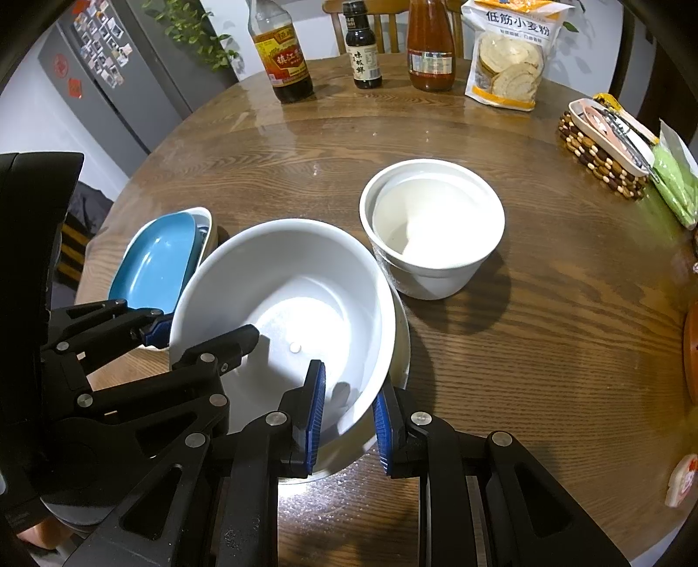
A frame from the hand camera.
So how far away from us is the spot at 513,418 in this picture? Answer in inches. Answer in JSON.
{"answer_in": 6}

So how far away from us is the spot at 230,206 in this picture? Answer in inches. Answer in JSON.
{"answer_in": 10}

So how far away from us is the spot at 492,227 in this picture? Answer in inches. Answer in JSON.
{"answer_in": 5}

